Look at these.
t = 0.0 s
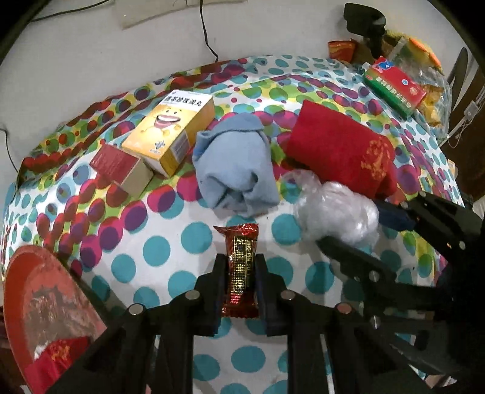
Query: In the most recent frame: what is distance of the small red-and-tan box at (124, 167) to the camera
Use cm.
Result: 12.8
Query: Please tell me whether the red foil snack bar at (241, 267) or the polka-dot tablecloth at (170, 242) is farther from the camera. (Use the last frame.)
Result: polka-dot tablecloth
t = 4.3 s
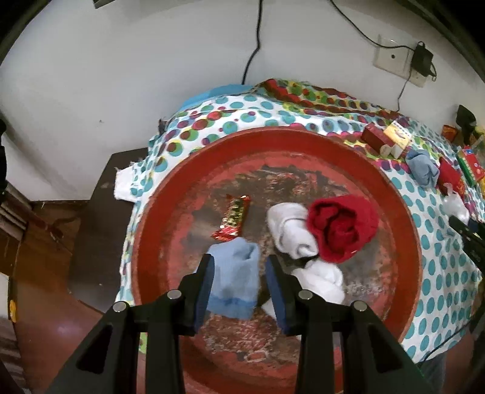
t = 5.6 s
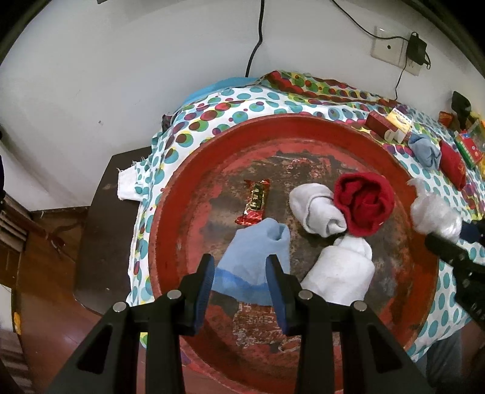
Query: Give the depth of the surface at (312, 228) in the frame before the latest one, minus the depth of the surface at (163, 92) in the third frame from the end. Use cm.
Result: -5.7
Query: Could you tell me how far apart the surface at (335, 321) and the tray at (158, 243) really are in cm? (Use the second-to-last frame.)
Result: 19.6
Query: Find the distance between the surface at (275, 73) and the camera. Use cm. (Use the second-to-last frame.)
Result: 31.0
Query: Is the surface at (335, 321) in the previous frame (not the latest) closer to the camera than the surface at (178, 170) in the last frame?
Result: yes
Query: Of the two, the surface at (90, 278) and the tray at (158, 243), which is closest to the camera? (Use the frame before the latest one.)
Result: tray at (158, 243)
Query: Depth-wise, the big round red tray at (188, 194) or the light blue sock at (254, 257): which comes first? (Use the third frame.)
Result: light blue sock
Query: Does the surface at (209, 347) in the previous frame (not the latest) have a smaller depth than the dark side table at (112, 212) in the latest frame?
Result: yes
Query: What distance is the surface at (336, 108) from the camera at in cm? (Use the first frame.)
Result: 19.1
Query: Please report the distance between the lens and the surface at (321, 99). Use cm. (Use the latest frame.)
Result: 30.9
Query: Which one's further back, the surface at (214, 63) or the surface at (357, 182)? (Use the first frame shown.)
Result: surface at (214, 63)
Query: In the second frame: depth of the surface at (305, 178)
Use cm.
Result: 23.6
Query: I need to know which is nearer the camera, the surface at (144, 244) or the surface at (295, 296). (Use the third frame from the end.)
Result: surface at (295, 296)
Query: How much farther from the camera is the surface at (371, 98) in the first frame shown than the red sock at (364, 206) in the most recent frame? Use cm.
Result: 5.2
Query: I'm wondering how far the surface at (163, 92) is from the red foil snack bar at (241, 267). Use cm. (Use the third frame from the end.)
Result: 24.3
